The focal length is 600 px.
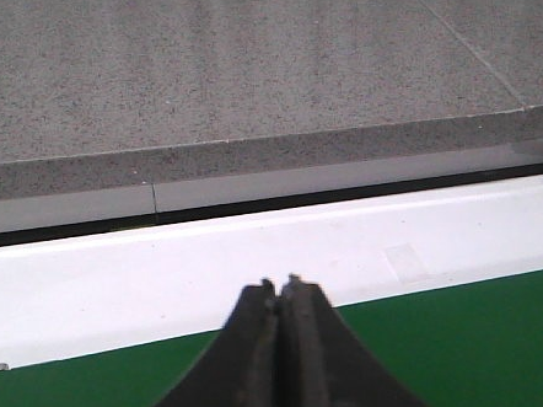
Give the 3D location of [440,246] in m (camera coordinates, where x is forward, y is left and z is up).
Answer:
(0.580, -0.163, -0.041)

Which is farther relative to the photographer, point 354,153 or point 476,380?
point 354,153

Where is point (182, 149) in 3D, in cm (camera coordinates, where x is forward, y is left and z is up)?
(54.7, 8.1, 4.9)

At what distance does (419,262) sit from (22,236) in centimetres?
38.2

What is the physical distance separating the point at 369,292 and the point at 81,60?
40.3 cm

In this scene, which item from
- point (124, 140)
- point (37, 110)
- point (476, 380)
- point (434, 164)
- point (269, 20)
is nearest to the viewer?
point (476, 380)

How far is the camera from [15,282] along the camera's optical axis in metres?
0.550

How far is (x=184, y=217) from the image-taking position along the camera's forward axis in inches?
24.20

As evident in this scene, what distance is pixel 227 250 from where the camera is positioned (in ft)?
1.898

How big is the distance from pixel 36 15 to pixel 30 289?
398 millimetres

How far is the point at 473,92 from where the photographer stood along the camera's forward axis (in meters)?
0.613

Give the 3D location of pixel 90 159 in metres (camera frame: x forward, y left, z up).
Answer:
(0.537, 0.161, 0.039)

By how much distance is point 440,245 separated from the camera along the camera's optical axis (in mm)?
581

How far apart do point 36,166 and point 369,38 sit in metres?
0.404

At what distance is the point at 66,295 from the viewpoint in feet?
1.762

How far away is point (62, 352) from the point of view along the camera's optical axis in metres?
0.492

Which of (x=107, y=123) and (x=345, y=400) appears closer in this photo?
(x=345, y=400)

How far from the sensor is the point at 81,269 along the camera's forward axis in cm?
56.0

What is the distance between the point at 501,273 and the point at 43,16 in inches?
24.44

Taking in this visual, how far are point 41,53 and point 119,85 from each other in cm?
12.5

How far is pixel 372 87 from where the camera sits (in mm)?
620

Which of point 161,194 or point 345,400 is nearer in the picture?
point 345,400

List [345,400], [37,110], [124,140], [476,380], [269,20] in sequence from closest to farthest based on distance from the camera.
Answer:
[345,400] < [476,380] < [124,140] < [37,110] < [269,20]
